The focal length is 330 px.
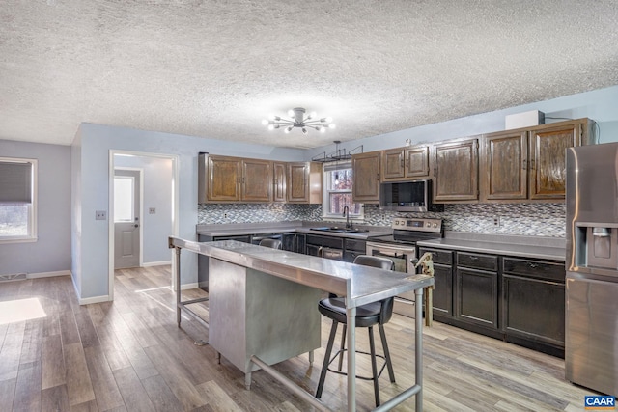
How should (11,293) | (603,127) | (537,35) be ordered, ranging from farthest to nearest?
(11,293), (603,127), (537,35)

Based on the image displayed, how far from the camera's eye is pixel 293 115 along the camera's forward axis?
371 cm

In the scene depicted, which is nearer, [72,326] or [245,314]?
[245,314]

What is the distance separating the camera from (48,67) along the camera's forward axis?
2.66 metres

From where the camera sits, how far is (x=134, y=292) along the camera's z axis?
5141mm

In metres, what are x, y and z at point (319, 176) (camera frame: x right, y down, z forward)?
(0.19, -0.56, 6.22)

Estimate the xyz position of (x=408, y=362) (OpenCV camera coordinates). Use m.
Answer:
(0.87, 1.36, 2.91)

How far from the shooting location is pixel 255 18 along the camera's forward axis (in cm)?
198

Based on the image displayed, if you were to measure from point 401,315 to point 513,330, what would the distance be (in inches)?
49.4

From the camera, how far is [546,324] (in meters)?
3.00

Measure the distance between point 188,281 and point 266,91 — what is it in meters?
3.50

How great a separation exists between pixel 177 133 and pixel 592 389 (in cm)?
553

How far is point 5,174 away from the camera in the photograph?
5.85 meters

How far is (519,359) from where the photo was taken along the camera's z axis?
2951mm

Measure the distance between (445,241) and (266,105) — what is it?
8.57 ft

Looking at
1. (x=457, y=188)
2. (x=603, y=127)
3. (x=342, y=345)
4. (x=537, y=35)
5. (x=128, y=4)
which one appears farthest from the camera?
(x=457, y=188)

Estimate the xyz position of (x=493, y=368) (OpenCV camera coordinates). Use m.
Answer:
(1.54, 1.36, 2.79)

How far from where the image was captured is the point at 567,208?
2580mm

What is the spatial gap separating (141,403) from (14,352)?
1736 millimetres

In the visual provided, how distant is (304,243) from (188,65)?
359 centimetres

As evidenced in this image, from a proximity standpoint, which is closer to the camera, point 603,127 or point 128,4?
point 128,4

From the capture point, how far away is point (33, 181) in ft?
19.9

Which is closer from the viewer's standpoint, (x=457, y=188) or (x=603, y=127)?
(x=603, y=127)
